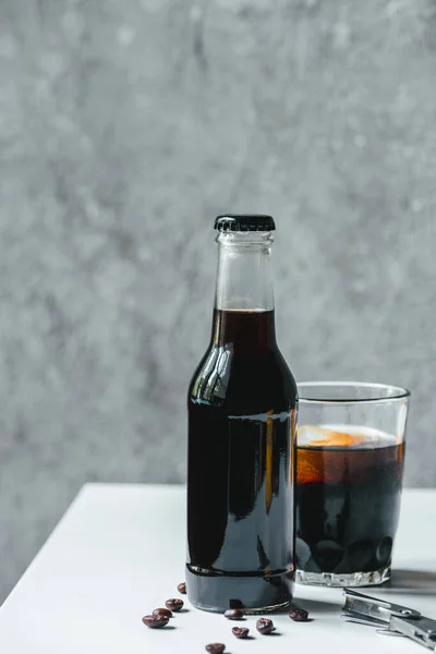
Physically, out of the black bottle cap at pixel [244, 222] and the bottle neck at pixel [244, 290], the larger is the bottle neck.
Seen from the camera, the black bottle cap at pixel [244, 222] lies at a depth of 832 mm.
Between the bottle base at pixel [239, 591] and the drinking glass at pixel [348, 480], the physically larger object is the drinking glass.
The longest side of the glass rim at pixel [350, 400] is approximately 65 mm.
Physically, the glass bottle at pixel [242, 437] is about 209 mm in length.
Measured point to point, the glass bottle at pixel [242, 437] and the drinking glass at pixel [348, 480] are 81 mm apart.
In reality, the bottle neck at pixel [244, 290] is 31 mm wide.
